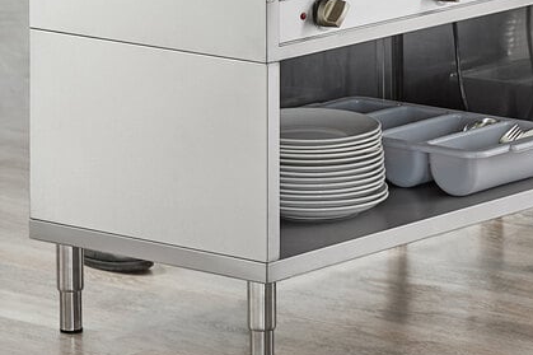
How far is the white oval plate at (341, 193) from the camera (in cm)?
557.6
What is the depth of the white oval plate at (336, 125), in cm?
603.6
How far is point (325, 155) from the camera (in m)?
5.605
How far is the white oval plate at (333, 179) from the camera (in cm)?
558.4
